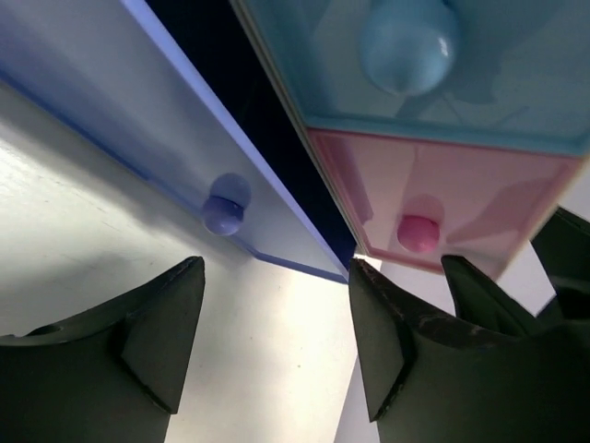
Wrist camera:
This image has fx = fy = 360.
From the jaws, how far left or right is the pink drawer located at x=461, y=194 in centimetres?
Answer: right 6.7cm
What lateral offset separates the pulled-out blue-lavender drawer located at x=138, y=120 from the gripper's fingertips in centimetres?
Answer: left 4.0cm
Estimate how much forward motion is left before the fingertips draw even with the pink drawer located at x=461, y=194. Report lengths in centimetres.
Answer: 0.9cm
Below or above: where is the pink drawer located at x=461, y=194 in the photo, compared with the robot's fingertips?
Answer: above
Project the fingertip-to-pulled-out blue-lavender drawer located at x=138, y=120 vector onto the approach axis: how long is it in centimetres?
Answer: 1.2cm
